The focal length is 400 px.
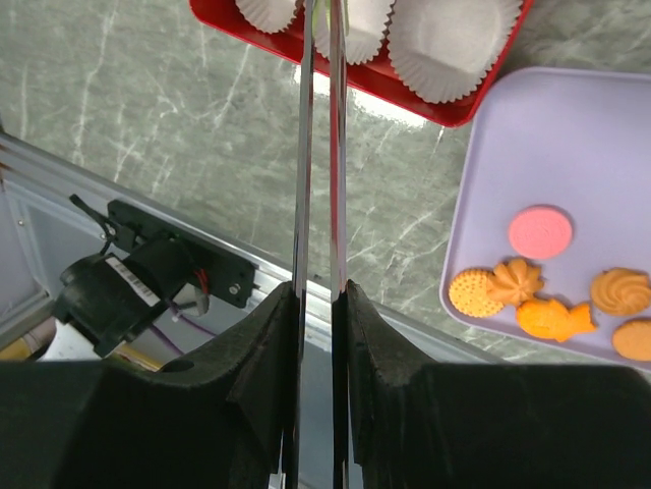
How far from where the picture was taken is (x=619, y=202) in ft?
0.915

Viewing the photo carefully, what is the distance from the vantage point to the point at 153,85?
0.378m

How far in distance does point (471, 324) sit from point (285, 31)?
0.289m

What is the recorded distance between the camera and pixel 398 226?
35.7cm

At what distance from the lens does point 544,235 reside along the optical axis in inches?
12.01

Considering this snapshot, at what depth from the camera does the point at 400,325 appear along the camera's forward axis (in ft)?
1.354

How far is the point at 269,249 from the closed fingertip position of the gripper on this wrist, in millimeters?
287

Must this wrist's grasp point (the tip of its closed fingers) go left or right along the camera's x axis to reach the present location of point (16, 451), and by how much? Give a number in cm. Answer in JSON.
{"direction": "left", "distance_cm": 1.8}

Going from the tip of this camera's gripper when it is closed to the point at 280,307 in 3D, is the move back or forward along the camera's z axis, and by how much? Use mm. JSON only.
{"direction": "back", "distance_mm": 32}

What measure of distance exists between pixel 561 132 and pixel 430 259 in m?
0.145

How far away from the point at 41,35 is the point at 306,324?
40.6 cm

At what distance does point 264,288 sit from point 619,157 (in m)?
0.352

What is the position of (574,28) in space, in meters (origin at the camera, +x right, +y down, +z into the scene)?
(0.148, -0.132, 0.243)

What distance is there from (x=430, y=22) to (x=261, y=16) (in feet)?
0.389

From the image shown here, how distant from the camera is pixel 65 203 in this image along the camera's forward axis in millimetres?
516

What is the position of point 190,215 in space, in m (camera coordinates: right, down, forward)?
(-0.160, -0.030, 0.448)

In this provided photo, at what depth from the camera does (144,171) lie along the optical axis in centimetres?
44.0

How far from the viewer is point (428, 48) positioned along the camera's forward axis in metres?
0.274

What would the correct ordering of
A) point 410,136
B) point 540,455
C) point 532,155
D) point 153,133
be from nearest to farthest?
point 540,455 < point 532,155 < point 410,136 < point 153,133

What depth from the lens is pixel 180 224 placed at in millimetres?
455

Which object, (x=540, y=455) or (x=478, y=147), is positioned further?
(x=478, y=147)

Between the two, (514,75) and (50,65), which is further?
(50,65)

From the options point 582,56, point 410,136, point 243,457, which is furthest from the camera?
point 410,136

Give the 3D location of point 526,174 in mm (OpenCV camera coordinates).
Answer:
(142, -50, 293)

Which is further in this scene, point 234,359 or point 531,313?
point 531,313

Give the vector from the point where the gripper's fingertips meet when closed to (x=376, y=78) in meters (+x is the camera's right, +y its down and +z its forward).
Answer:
(0.035, -0.128, 0.119)

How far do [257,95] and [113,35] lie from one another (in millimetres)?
156
